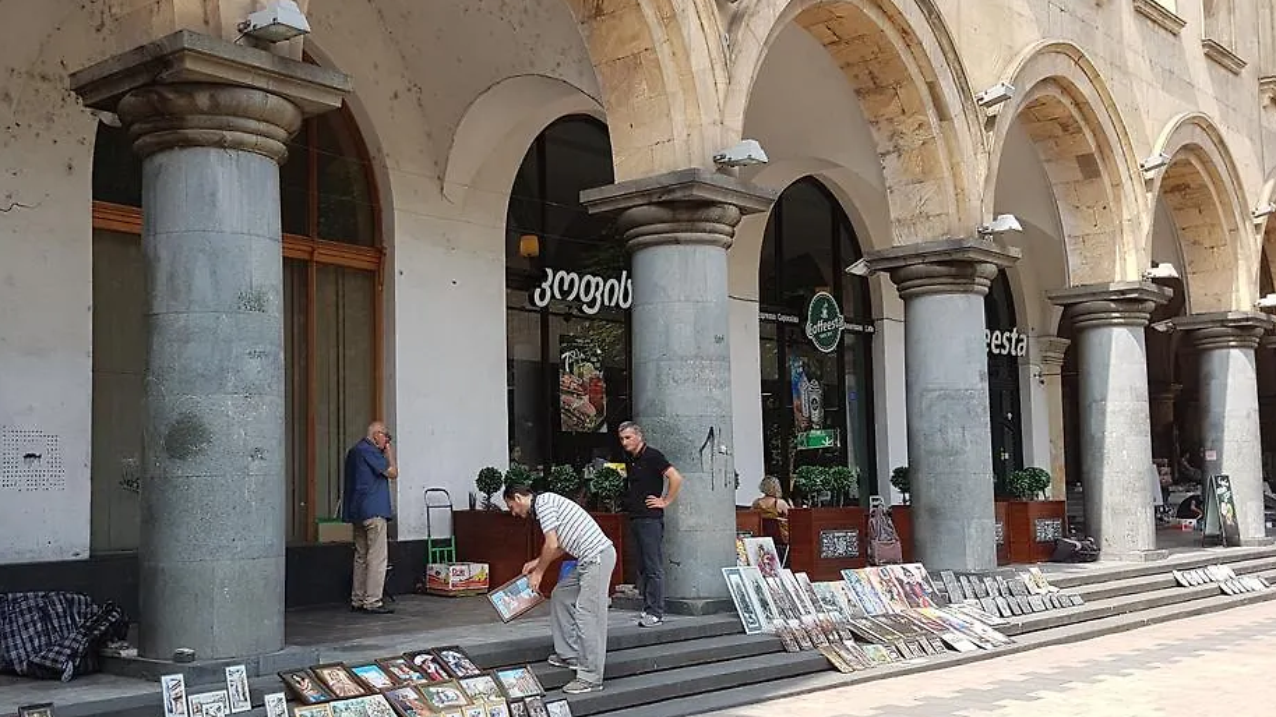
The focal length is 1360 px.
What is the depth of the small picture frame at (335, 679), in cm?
684.8
